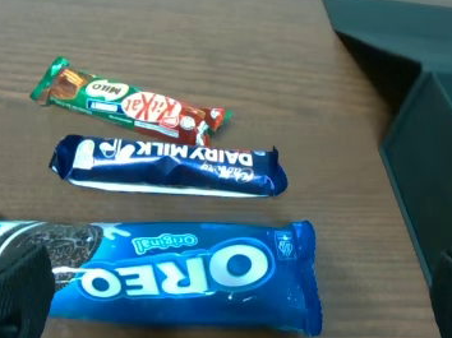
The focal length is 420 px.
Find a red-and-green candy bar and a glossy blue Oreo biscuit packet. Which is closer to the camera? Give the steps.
Red-and-green candy bar: pixel (143, 111), depth ≈ 28.3 cm
Glossy blue Oreo biscuit packet: pixel (152, 273), depth ≈ 18.7 cm
Depths: 18.7 < 28.3
Answer: glossy blue Oreo biscuit packet
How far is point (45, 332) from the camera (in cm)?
19.9
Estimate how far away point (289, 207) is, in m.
0.271
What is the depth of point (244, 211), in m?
0.264
